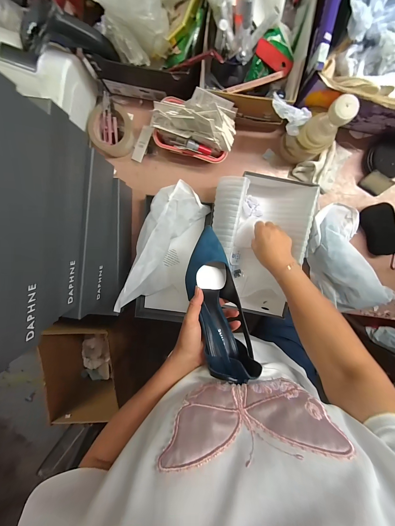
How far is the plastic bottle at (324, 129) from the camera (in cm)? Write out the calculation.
Edge pixels: (282, 157), (359, 105)
Physical span across the line of sight ≈ 18.5 cm
Span in the image = sqrt((359 - 282)^2 + (157 - 105)^2) = 93 px
Focal length ≈ 230 px
Distance = focal length * physical span / span in the image = 230 * 18.5 / 93 = 45.8 cm
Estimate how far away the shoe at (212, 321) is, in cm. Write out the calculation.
Edge pixels: (204, 227), (253, 380)
Physical span across the line of sight ≈ 27.5 cm
Span in the image = sqrt((253 - 204)^2 + (380 - 227)^2) = 161 px
Distance = focal length * physical span / span in the image = 230 * 27.5 / 161 = 39.3 cm
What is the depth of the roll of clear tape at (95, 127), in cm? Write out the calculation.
Edge pixels: (115, 103), (115, 157)
Physical span across the line of sight ≈ 12.7 cm
Span in the image = 157 - 103 = 54 px
Distance = focal length * physical span / span in the image = 230 * 12.7 / 54 = 54.1 cm
